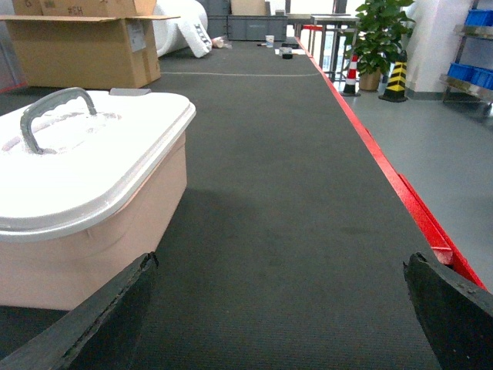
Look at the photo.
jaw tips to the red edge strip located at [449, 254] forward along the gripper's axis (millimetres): 257
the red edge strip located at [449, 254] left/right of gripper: right
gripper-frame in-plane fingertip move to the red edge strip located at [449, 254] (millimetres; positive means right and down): (265, 224)
